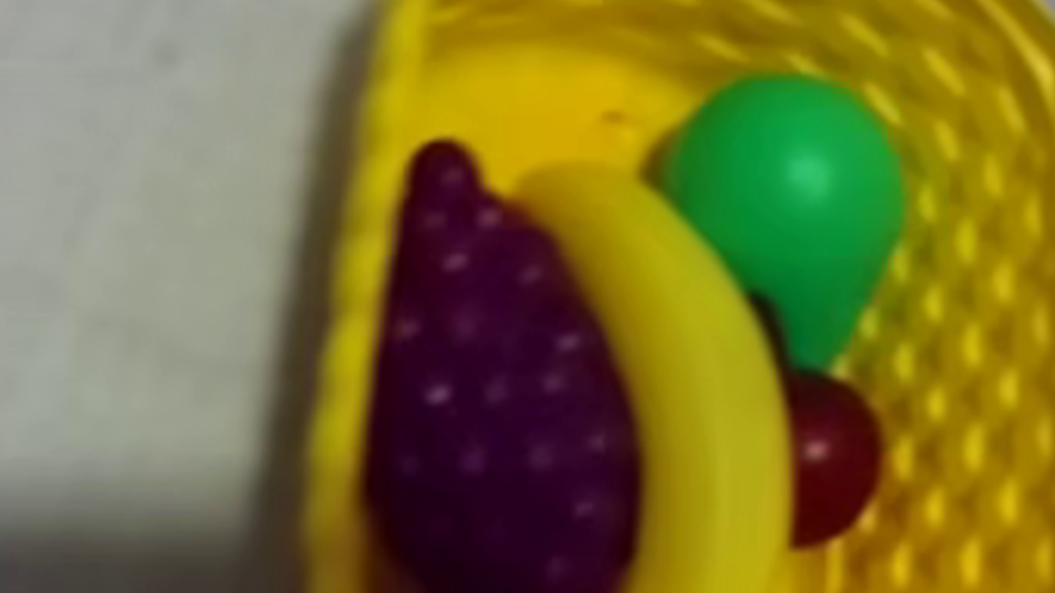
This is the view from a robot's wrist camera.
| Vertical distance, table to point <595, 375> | 0.044 m. |
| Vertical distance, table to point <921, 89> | 0.057 m. |
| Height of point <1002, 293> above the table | 0.064 m. |
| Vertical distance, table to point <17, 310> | 0.000 m. |
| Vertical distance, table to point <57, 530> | 0.000 m. |
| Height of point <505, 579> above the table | 0.040 m. |
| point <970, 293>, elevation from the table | 0.054 m. |
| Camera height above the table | 0.273 m. |
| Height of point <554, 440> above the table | 0.047 m. |
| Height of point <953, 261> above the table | 0.050 m. |
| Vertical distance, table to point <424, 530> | 0.036 m. |
